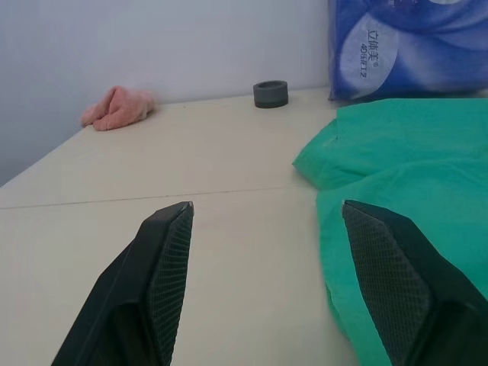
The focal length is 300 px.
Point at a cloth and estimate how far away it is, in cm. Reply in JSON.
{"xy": [123, 107], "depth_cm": 52.9}
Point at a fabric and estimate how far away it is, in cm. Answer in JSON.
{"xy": [410, 158], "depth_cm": 28.1}
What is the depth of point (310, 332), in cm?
16.1
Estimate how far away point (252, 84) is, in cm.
60.1
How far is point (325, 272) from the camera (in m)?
0.183
